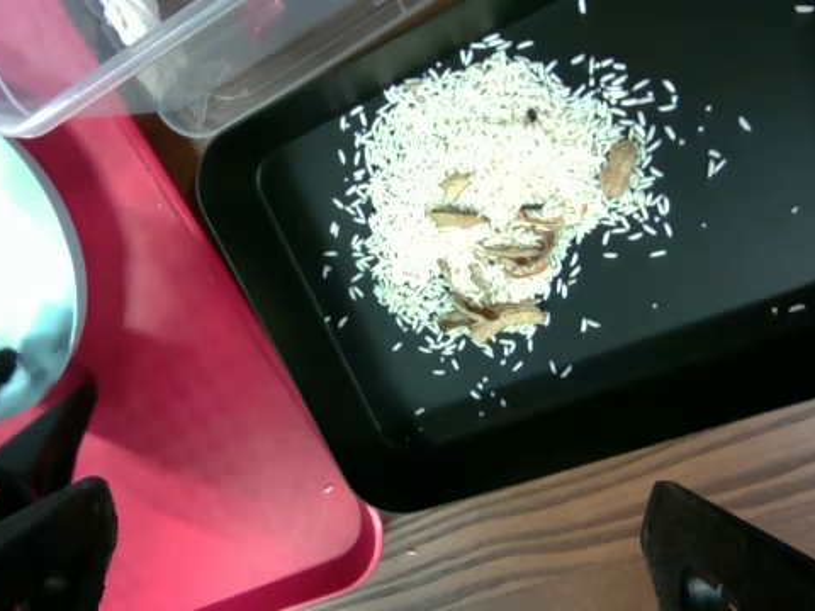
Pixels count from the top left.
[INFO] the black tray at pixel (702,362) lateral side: Right
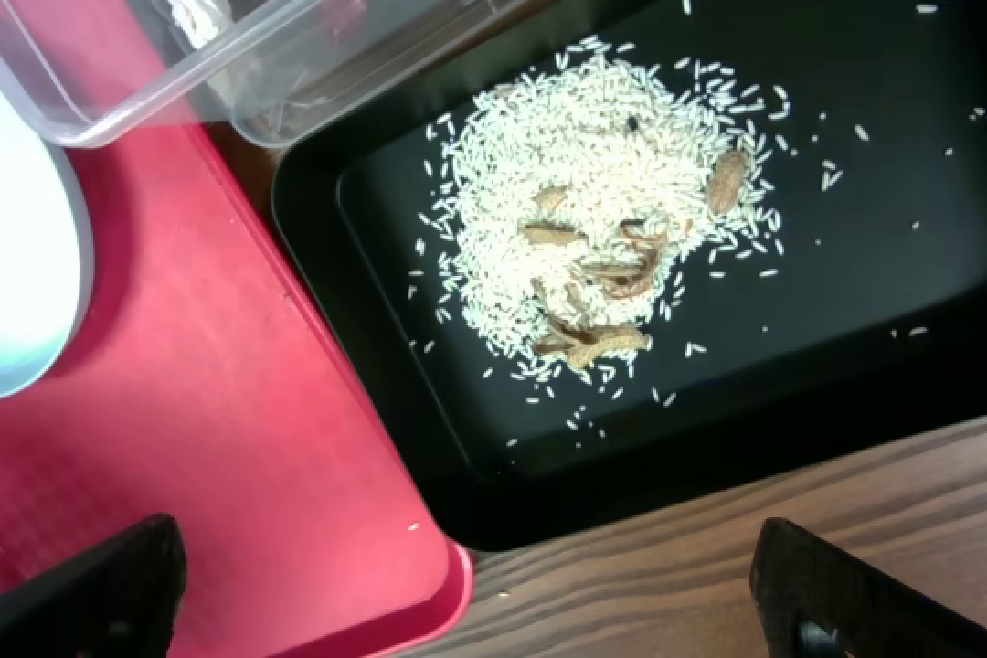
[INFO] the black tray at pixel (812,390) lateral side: Right
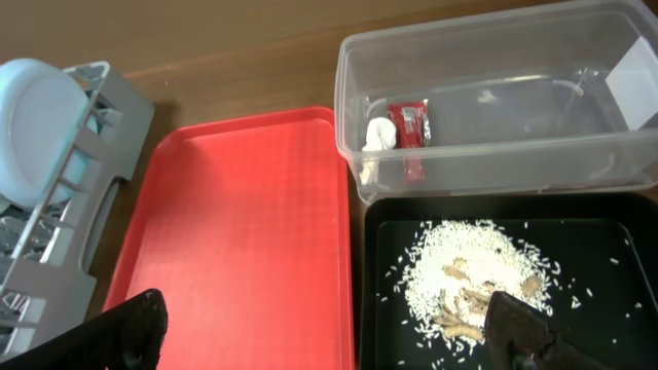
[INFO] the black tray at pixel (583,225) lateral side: Right
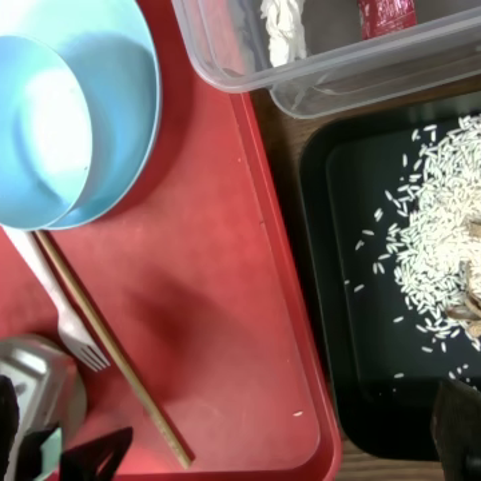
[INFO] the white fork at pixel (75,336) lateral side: Left
